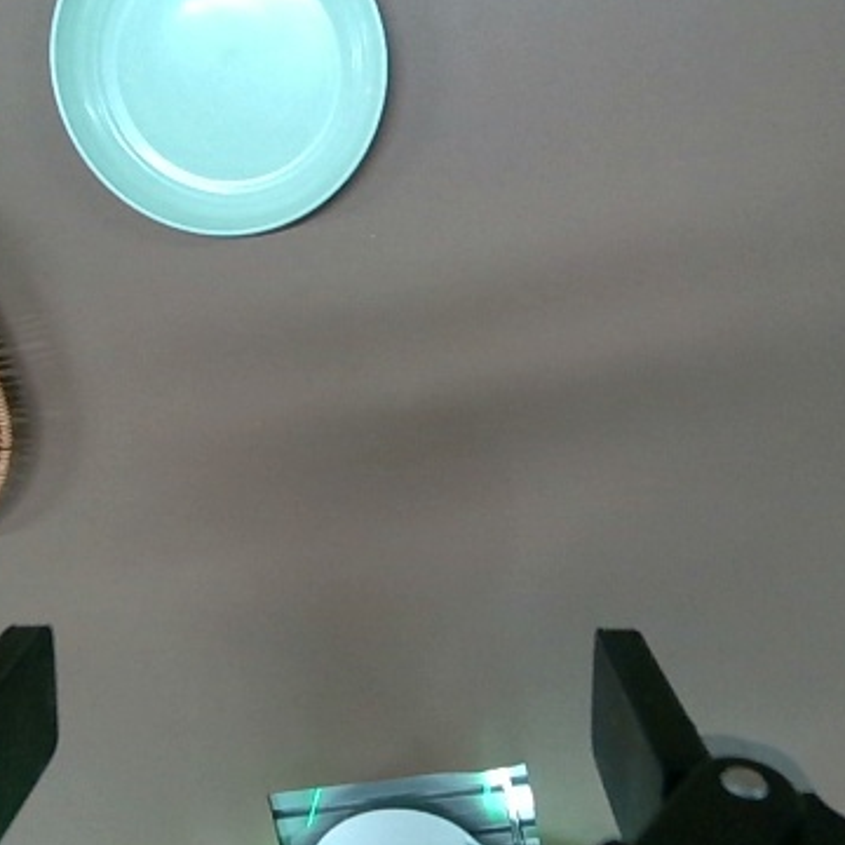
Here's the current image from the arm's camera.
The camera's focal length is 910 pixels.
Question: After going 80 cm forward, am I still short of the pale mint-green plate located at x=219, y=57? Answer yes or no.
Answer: No.

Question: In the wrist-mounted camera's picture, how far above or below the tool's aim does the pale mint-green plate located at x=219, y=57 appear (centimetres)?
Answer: Up: 17.5 cm.

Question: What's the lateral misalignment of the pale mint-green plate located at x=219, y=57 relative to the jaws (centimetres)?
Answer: Left: 8.9 cm.

